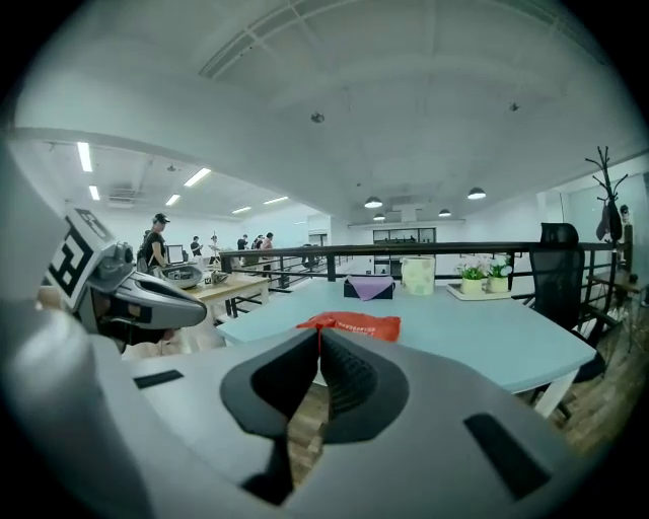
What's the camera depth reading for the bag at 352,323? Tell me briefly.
1.5 ft from the camera.
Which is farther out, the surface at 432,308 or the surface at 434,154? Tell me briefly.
The surface at 434,154 is the more distant one.
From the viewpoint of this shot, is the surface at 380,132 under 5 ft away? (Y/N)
N
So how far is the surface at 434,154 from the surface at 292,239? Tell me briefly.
Approximately 18.1 ft.
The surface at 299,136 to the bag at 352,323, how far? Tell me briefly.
I get 12.1 ft.
